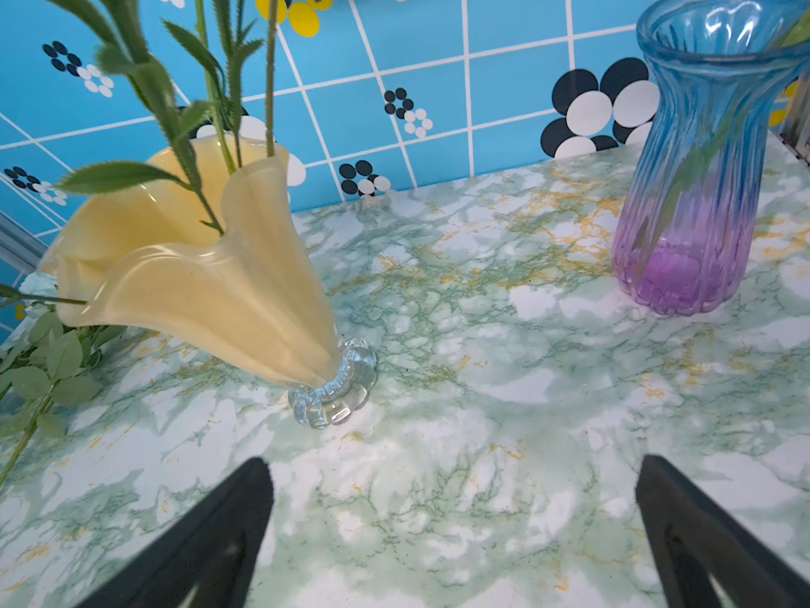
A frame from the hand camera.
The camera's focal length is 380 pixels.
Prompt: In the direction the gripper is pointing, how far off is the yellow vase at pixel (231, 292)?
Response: The yellow vase at pixel (231, 292): 0.129 m.

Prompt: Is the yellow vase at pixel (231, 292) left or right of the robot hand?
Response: left

